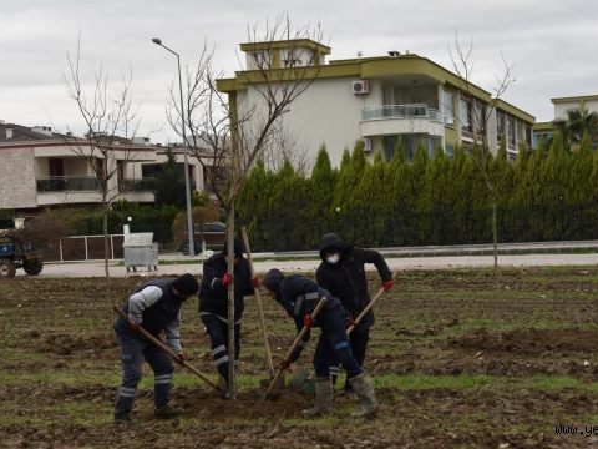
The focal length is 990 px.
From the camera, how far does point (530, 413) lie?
8.47 meters

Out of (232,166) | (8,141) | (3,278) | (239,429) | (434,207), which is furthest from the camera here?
(8,141)

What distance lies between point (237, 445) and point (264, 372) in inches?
137

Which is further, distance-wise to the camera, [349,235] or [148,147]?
[148,147]

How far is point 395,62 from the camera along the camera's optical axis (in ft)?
165

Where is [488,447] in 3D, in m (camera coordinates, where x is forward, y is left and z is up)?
(7.38, -1.42, -1.67)

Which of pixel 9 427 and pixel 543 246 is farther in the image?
pixel 543 246

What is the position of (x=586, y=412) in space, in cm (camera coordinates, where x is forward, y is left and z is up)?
(846, -247, -161)

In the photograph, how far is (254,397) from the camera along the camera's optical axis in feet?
32.0

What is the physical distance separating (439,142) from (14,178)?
25.2m

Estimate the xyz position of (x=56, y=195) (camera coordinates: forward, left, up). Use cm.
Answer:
(5957, 1450, 175)

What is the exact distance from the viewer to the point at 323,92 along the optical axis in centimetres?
5323

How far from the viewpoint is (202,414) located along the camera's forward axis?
9232 millimetres

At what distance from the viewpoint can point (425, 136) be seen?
5231cm

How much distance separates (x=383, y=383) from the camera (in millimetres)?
10210

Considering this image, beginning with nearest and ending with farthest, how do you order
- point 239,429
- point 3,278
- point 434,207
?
point 239,429 → point 3,278 → point 434,207

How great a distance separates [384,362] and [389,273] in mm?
1378

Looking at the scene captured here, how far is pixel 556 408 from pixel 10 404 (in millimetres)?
5355

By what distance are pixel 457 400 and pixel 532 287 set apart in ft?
37.3

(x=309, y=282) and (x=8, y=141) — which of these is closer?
(x=309, y=282)

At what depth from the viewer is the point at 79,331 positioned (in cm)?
1625

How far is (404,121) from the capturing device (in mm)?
50771

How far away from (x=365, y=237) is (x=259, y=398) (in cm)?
3127
